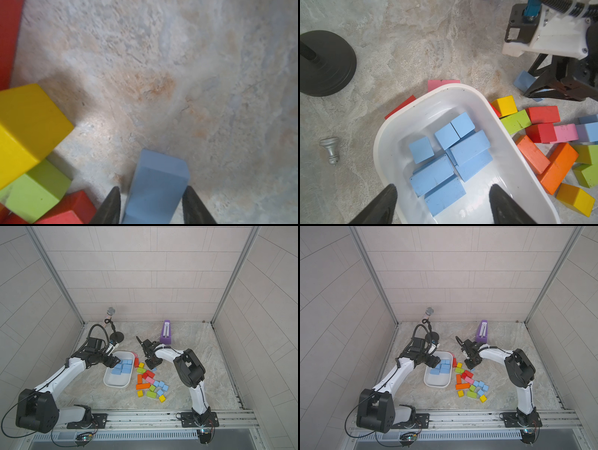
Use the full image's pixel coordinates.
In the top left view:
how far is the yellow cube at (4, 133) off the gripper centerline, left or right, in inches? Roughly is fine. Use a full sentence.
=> Compared with the fingertips, the yellow cube at (4, 133) sits off to the side by 2 inches to the left.
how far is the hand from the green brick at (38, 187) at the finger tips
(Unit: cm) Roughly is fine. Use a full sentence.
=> The Euclidean distance from the gripper fingertips to the green brick at (38, 187) is 7 centimetres.
